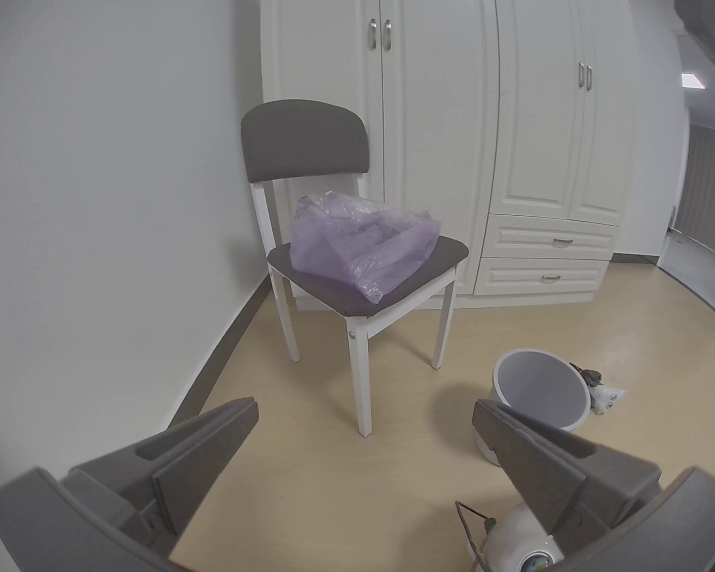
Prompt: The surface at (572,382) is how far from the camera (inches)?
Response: 15.9 inches

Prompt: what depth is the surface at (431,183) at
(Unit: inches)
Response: 30.3 inches

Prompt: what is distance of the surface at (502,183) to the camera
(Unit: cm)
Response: 74.4 centimetres

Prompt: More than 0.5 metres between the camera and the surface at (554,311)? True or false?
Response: True

